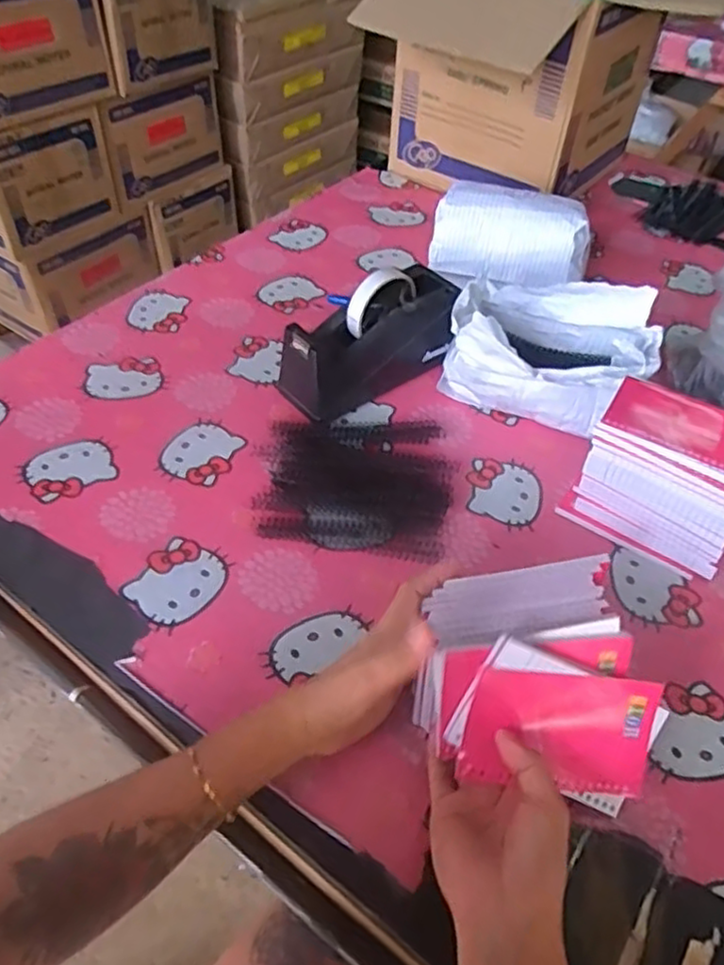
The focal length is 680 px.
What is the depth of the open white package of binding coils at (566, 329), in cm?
70.6
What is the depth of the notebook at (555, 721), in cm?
45.3
